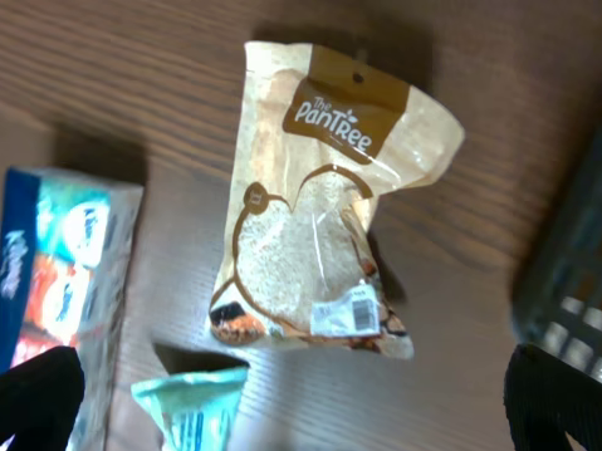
(1) To center the gripper on the cream snack bag at pixel x=348, y=137, go left or right?
Solution: For the cream snack bag at pixel x=348, y=137, it's right.
(2) What forward distance along the gripper's pointing direction separates the fingertips from the cream snack bag at pixel x=348, y=137?
Solution: The cream snack bag at pixel x=348, y=137 is 17.8 cm ahead.
(3) Would you say the teal packet is less than 50 cm from the gripper's fingertips?
Solution: yes
(4) In the end effector frame, what up/down move lines me up with the cream snack bag at pixel x=348, y=137?
Solution: About 1.1 cm up.
